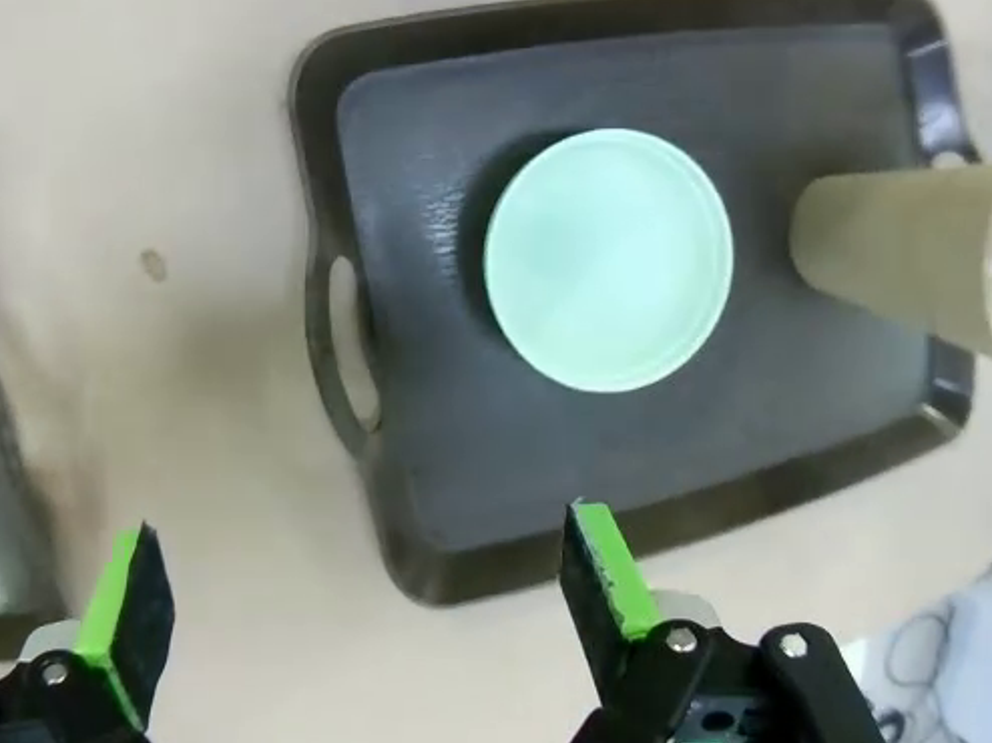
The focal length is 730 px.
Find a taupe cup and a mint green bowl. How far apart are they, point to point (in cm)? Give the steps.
Taupe cup: pixel (926, 254), depth ~ 24.8 cm
Mint green bowl: pixel (609, 258), depth ~ 30.9 cm
Offset across the image ~ 12.6 cm
Depth offset = 30.9 - 24.8 = 6.1 cm
Distance = sqrt(offset across the image**2 + depth offset**2) = sqrt(12.6**2 + 6.1**2) = 14.0 cm
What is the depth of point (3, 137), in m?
0.317
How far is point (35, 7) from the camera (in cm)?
30.8
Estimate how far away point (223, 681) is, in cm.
38.3
